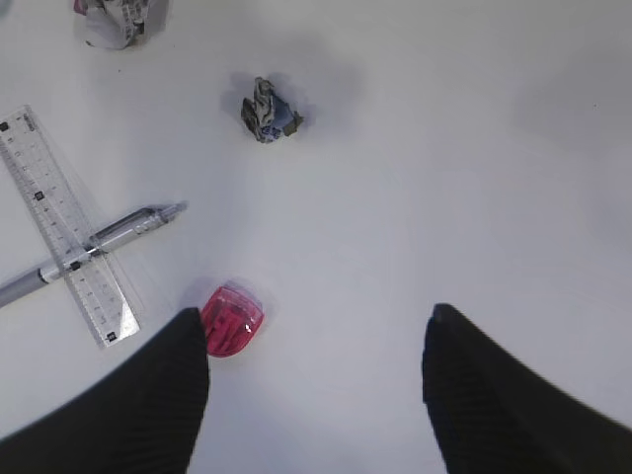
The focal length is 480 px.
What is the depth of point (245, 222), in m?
0.322
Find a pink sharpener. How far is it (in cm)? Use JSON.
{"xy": [232, 320], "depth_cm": 31.1}
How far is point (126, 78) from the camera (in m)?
0.312
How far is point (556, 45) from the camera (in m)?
0.324
